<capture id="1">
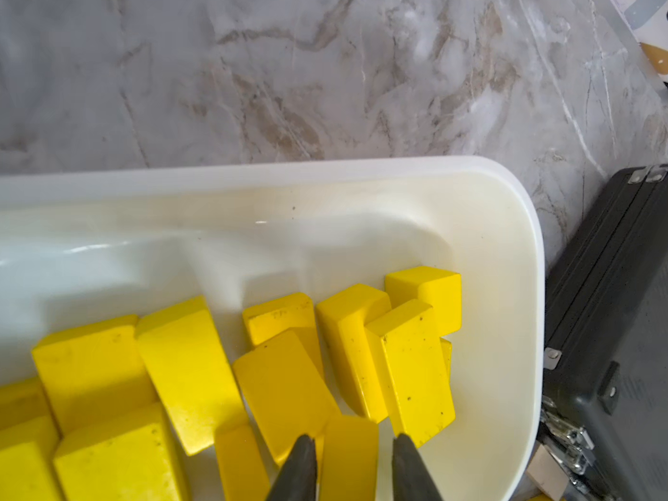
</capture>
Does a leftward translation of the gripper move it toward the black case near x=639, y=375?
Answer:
No.
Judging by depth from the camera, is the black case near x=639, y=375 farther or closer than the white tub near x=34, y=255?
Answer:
farther
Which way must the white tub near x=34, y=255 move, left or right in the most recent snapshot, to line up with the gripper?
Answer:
right
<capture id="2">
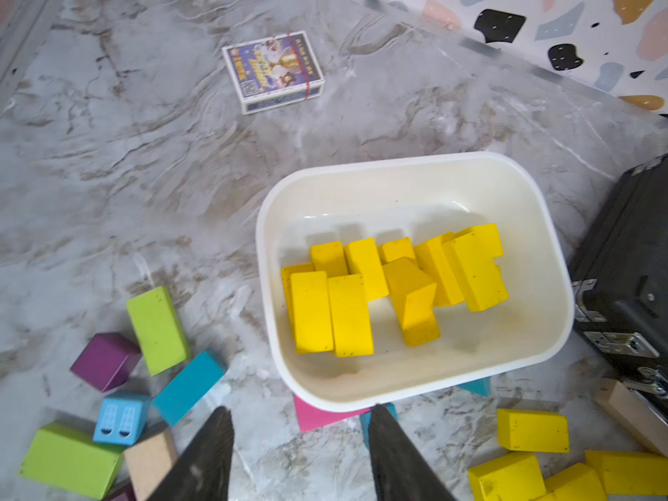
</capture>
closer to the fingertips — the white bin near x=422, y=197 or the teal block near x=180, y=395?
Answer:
teal block
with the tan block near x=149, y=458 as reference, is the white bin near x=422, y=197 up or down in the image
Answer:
up
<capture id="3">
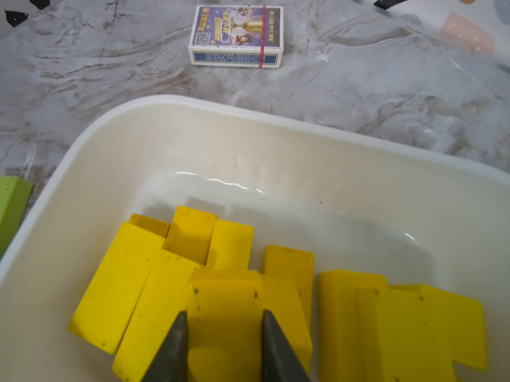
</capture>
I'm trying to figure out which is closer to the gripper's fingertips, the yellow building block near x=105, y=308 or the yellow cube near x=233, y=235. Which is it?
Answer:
yellow cube
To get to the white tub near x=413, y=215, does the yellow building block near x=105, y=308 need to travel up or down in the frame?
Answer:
up
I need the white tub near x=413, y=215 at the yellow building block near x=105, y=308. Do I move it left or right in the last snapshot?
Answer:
left
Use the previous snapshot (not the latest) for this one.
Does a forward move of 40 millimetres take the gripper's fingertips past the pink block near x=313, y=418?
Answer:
No.
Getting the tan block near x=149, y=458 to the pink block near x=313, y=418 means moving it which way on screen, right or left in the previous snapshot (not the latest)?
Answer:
right
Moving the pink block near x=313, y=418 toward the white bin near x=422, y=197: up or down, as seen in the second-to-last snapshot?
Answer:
up
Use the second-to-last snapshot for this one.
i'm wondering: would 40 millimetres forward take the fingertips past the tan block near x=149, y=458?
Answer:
No.
